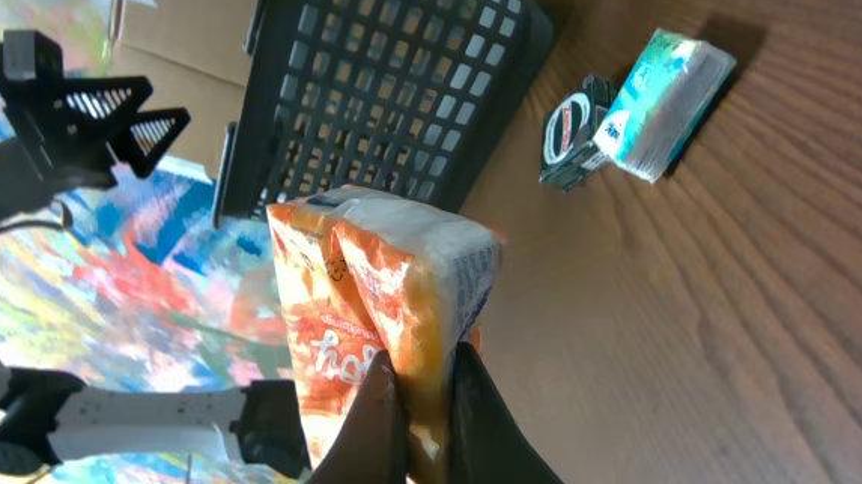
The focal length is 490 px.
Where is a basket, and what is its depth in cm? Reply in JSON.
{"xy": [399, 45], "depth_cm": 47.3}
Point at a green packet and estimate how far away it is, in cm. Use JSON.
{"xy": [680, 71], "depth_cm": 24.6}
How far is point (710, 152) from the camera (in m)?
0.25
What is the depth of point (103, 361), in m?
1.26
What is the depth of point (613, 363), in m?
0.27
